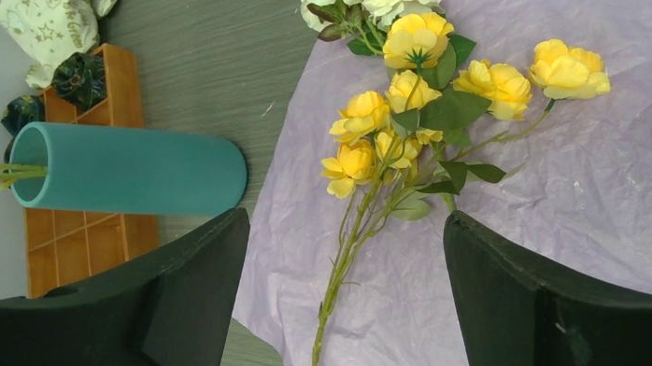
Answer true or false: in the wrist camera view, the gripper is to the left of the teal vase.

false

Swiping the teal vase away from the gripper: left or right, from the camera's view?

left

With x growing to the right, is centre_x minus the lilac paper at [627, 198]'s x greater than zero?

no

